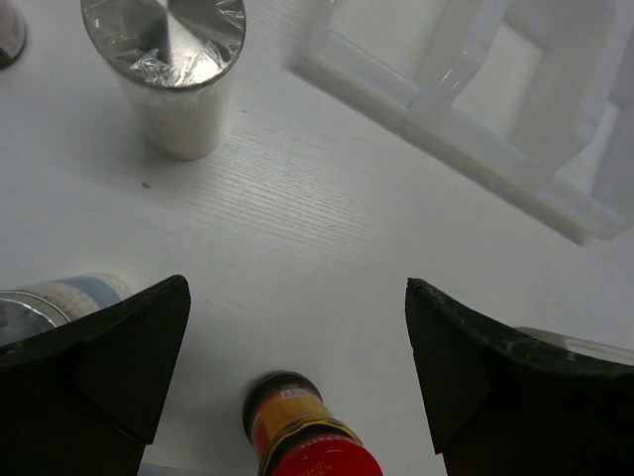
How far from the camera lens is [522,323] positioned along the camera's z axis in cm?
40.0

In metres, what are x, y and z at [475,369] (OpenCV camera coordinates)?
(0.036, 0.028, 0.085)

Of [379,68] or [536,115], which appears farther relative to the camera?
[536,115]

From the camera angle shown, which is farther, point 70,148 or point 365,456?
point 70,148

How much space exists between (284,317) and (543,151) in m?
0.27

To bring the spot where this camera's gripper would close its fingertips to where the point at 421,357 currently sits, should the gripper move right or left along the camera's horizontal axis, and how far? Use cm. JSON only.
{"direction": "right", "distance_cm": 4.2}

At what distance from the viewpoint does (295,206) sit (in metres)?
0.34

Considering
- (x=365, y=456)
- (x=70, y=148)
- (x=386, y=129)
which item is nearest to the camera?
(x=365, y=456)

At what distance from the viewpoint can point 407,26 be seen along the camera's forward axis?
14.57 inches

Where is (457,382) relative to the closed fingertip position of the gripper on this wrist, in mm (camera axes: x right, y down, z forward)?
(42, 18, -53)

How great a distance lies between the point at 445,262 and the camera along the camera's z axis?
376mm

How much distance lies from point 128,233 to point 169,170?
0.06 metres

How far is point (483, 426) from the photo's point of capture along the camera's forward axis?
0.08m

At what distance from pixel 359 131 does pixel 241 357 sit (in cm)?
22.4

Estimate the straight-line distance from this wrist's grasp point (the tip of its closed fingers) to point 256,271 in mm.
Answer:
182

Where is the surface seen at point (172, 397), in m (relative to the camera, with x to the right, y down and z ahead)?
(-0.109, 0.123, 0.307)

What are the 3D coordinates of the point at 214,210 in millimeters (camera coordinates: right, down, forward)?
(-78, -25, 319)

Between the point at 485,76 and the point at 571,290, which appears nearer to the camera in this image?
the point at 485,76

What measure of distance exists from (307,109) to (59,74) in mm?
194

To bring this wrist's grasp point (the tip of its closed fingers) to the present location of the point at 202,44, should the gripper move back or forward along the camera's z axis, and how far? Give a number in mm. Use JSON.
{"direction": "forward", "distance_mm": 21}

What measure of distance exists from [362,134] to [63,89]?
0.798 feet

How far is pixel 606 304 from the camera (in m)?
0.43

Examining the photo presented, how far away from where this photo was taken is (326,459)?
0.20 meters

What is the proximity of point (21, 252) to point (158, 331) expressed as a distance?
0.23 metres

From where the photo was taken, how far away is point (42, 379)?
0.227 ft

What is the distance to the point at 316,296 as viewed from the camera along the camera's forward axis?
0.34 meters

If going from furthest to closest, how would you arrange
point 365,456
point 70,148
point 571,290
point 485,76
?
point 571,290 > point 485,76 > point 70,148 > point 365,456
